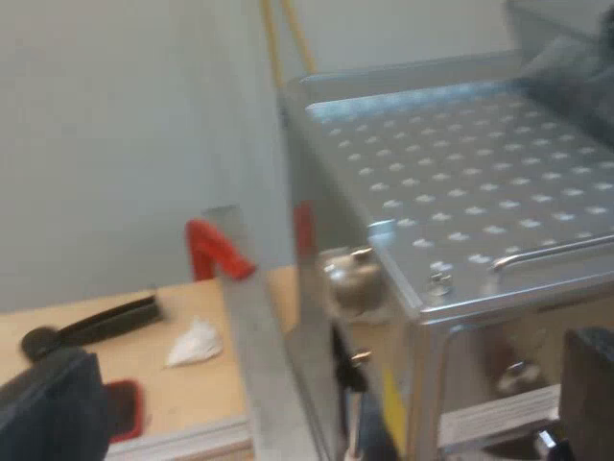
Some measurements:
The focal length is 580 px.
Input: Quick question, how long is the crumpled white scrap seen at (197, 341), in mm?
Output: 55
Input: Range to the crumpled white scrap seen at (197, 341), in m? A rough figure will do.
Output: 0.62
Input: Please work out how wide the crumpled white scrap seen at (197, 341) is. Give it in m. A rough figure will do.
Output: 0.04
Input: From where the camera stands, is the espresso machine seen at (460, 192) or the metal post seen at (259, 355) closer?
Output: espresso machine
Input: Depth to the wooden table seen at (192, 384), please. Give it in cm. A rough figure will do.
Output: 60
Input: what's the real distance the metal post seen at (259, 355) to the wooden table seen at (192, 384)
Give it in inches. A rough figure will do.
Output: 3
